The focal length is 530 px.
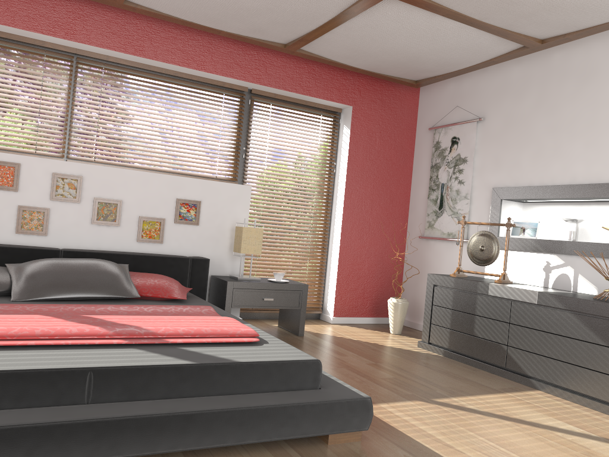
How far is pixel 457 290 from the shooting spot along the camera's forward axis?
4.02m

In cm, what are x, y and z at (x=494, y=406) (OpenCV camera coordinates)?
(103, 96, 286)

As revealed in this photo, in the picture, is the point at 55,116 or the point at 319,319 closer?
the point at 55,116

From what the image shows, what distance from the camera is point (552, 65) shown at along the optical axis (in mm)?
4082

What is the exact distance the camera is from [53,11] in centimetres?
386

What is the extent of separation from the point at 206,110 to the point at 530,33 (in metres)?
2.63

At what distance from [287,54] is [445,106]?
5.27ft

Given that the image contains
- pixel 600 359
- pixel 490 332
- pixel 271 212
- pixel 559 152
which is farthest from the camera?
pixel 271 212

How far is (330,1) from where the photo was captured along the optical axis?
3447 millimetres

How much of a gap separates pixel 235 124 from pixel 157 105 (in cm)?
69

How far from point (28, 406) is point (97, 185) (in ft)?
8.15

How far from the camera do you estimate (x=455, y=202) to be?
4.85 m

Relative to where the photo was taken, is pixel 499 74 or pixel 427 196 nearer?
pixel 499 74

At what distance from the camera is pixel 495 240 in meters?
4.02

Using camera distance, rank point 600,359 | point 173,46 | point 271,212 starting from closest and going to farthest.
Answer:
point 600,359 → point 173,46 → point 271,212

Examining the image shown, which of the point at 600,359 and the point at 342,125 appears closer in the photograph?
the point at 600,359

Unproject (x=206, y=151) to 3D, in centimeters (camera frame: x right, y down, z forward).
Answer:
(-86, -67, 461)

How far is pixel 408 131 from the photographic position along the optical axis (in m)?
5.42

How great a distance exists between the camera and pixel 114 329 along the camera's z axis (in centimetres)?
223

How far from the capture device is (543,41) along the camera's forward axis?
382 centimetres

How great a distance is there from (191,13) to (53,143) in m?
1.47

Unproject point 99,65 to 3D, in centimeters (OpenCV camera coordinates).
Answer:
(-165, -131, 424)

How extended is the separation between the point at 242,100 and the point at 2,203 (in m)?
2.15
